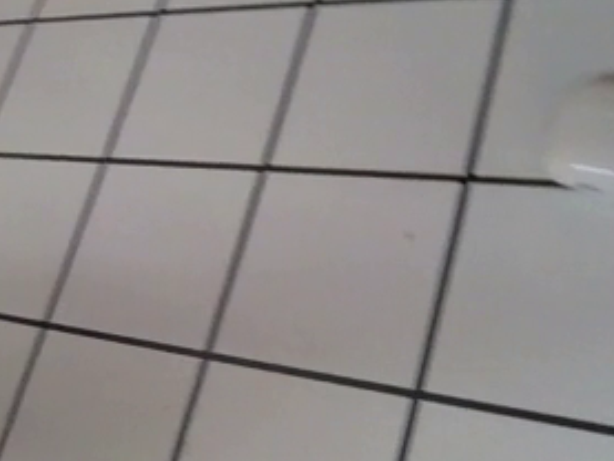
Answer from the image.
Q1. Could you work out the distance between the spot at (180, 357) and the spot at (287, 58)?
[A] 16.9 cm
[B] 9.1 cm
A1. [A] 16.9 cm

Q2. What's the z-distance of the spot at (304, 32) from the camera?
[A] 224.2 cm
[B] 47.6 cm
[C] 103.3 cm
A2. [B] 47.6 cm

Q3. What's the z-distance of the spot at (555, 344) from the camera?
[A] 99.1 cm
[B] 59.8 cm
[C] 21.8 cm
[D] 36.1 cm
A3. [D] 36.1 cm

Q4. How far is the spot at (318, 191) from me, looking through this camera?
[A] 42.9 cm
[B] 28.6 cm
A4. [A] 42.9 cm

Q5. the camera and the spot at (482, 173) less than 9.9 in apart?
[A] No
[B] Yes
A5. [A] No

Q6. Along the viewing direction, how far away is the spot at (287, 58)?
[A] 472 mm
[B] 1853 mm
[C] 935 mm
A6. [A] 472 mm

